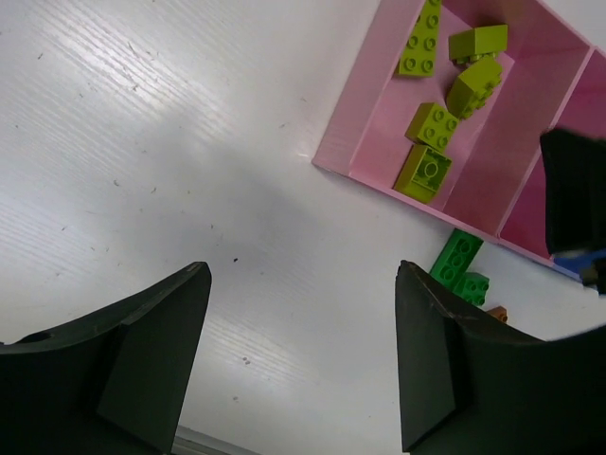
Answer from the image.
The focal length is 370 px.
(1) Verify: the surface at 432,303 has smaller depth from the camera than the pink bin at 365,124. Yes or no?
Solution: Yes
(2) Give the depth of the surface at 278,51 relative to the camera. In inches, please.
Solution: It's roughly 11.0 in from the lens.
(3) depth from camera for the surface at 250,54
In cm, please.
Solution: Looks like 27.4 cm.
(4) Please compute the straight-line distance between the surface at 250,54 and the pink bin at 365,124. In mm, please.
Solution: I'd say 104 mm.
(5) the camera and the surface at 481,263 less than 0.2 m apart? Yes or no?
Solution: No
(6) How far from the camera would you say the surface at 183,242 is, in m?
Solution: Depth: 0.296 m.
